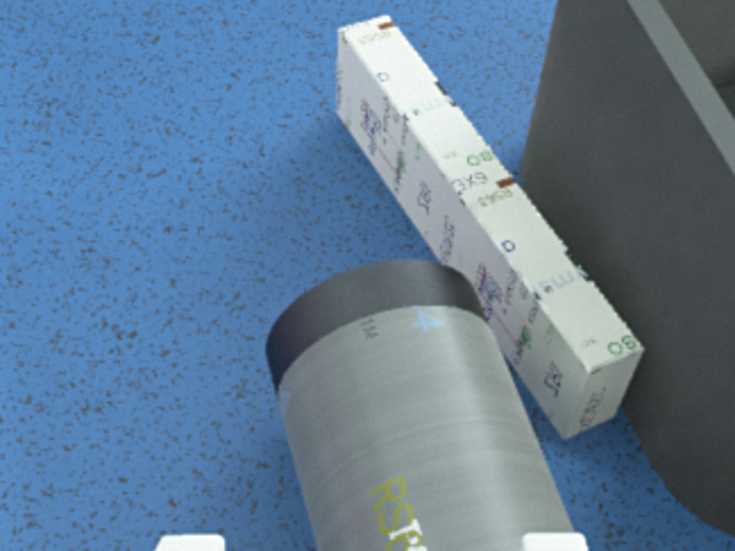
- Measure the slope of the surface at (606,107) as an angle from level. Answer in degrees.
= 90
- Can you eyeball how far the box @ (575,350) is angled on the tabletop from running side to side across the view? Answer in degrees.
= 63
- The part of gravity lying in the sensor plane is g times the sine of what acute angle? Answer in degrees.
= 38
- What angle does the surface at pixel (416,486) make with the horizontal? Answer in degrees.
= 17
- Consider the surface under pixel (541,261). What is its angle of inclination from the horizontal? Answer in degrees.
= 0
